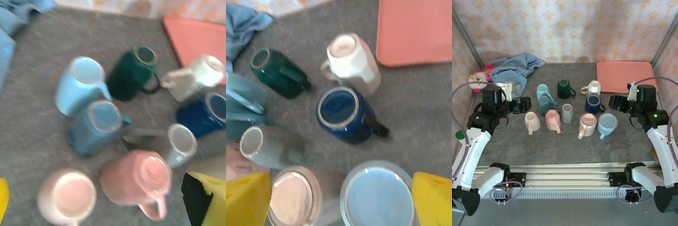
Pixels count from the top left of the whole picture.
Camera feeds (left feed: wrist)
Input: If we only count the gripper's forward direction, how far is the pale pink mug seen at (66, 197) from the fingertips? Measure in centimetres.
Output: 8.3 centimetres
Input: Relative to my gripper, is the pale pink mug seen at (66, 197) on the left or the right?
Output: left
